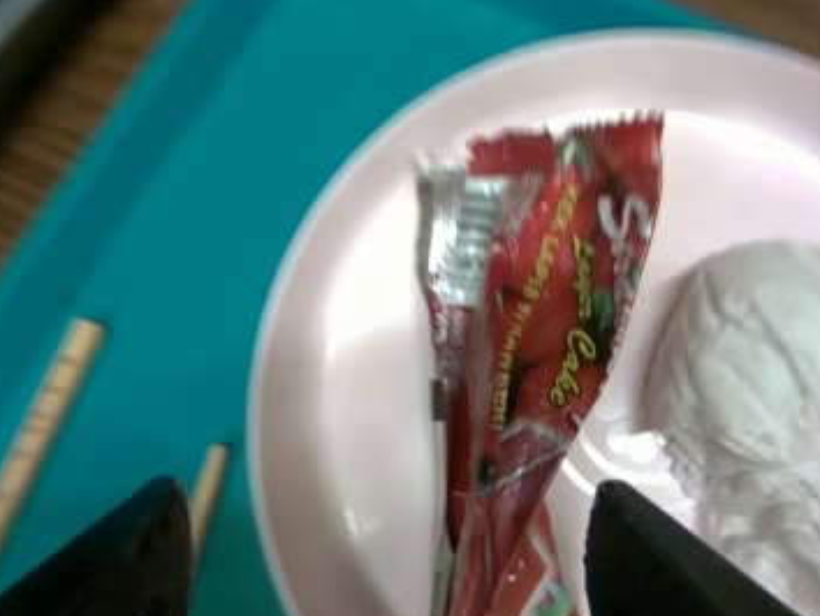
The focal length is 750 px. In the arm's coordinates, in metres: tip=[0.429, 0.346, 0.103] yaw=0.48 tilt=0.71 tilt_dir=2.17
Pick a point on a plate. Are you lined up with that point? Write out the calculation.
Plate: pixel (804, 158)
Spot straight below the gripper: (424, 490)
Offset right in the image ≈ 0.099 m
Offset up in the image ≈ 0.082 m
Image right, in the arm's axes = (cos(yaw), sin(yaw)) = (cos(0.48), sin(0.48)) = (0.887, 0.462)
Image up, in the arm's axes = (-sin(yaw), cos(yaw)) = (-0.462, 0.887)
Move = offset right · image right + offset up · image up = 0.099 · (0.887, 0.462) + 0.082 · (-0.462, 0.887) = (0.050, 0.118) m
Goal = tip + move = (0.429, 0.346) + (0.050, 0.118) = (0.479, 0.464) m
Length of the move = √(0.050² + 0.118²) = 0.128 m
Lined up (within 0.02 m)? 0.128 ≥ 0.02, so no
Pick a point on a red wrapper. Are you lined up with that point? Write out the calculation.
Red wrapper: pixel (538, 211)
Spot straight below the gripper: (424, 490)
Offset right in the image ≈ 0.027 m
Offset up in the image ≈ 0.061 m
Image right, in the arm's axes = (cos(yaw), sin(yaw)) = (cos(0.48), sin(0.48)) = (0.887, 0.462)
Image up, in the arm's axes = (-sin(yaw), cos(yaw)) = (-0.462, 0.887)
Move = offset right · image right + offset up · image up = 0.027 · (0.887, 0.462) + 0.061 · (-0.462, 0.887) = (-0.004, 0.067) m
Goal = tip + move = (0.429, 0.346) + (-0.004, 0.067) = (0.425, 0.413) m
Length of the move = √((-0.004)² + 0.067²) = 0.067 m
Lined up (within 0.02 m)? 0.067 ≥ 0.02, so no
